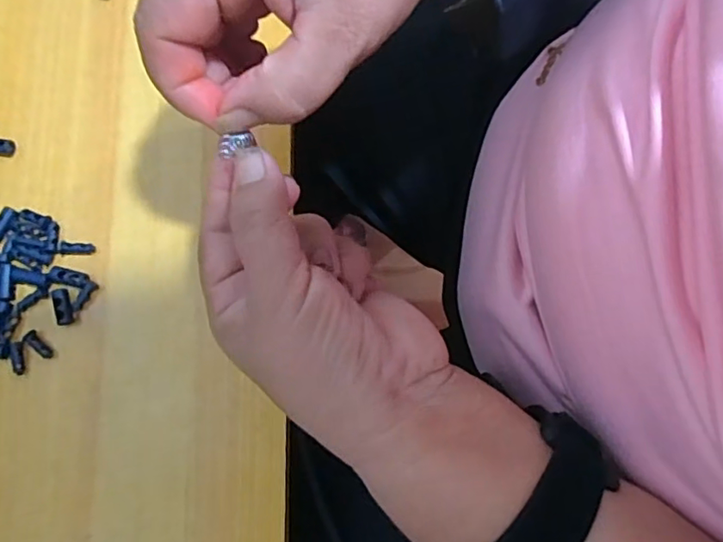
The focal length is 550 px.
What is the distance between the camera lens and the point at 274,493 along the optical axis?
0.883ft

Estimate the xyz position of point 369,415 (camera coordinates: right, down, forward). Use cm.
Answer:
(0.3, 4.9, 18.6)

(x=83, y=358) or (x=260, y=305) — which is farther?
(x=83, y=358)

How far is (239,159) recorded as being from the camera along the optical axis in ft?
0.65

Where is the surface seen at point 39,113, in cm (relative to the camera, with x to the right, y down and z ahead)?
(-17.8, -8.7, 30.5)

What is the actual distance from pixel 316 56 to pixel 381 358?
103 millimetres

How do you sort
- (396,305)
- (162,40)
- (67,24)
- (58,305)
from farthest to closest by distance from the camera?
1. (67,24)
2. (58,305)
3. (396,305)
4. (162,40)

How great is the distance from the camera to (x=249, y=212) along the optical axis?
0.614 feet

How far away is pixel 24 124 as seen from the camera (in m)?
0.30

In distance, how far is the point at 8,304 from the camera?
28.0cm

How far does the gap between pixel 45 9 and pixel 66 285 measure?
16.3 cm

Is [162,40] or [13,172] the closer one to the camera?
[162,40]

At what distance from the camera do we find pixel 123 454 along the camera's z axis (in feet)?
0.89

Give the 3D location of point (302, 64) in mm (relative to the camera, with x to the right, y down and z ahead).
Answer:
(-19, -66, 178)

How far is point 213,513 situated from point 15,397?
11.5 centimetres

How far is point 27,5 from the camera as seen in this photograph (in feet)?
1.04

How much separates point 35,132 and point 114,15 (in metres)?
0.08

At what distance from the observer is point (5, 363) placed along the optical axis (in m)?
0.28

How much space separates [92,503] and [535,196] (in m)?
0.25

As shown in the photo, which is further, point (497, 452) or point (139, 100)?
point (139, 100)

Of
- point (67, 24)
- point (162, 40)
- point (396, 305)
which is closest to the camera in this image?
point (162, 40)

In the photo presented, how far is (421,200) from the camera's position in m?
0.40

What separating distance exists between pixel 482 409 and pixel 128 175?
21.8 centimetres
